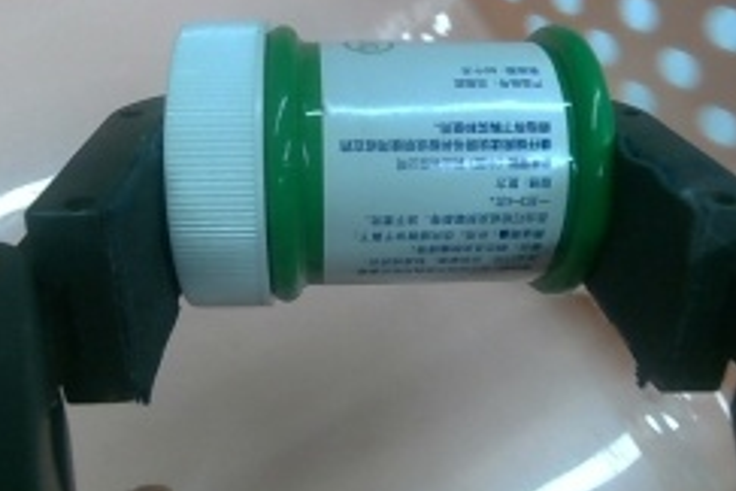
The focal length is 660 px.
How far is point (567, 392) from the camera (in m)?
0.17
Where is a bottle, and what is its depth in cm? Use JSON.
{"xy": [380, 162], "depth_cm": 8.0}
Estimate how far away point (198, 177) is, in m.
0.08
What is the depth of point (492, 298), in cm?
17.6
